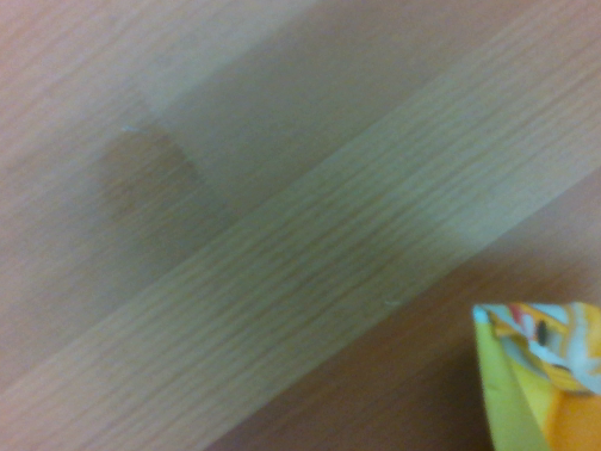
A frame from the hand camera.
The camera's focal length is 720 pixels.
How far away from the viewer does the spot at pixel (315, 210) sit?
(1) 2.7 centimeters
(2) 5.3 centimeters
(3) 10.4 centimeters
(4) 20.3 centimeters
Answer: (4)
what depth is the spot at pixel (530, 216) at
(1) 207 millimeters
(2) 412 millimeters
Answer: (1)
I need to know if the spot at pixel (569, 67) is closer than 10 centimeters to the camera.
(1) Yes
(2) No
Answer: (2)
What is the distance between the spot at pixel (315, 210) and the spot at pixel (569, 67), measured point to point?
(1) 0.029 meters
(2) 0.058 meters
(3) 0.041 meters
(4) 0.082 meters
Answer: (4)
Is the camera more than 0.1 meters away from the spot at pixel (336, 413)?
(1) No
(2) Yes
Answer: (2)
